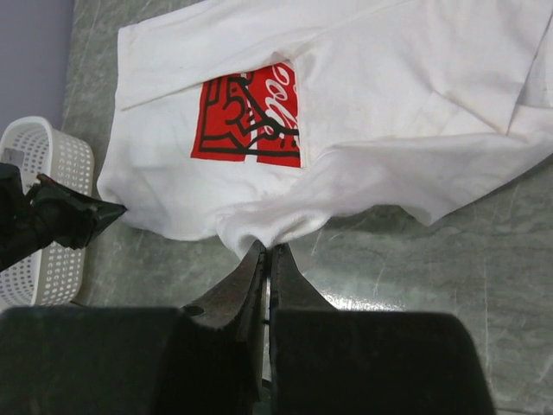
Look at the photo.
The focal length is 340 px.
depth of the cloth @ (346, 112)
Around 0.362 meters
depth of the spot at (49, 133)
Around 0.557 meters
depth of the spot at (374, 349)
Around 0.031 meters
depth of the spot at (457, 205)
Around 0.292 meters
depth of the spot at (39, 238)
Around 0.416 meters
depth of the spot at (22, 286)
Around 0.670 meters
